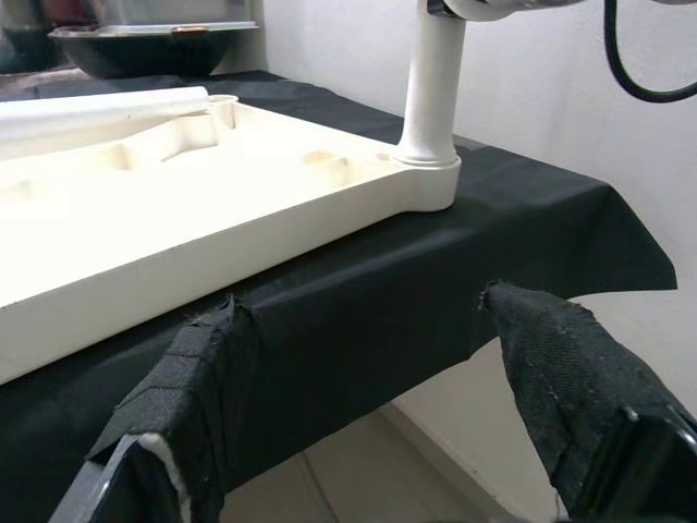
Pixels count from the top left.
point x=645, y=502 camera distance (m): 0.061
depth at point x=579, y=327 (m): 0.076
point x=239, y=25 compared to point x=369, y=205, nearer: point x=369, y=205
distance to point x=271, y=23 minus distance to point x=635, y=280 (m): 0.513
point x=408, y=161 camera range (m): 0.323
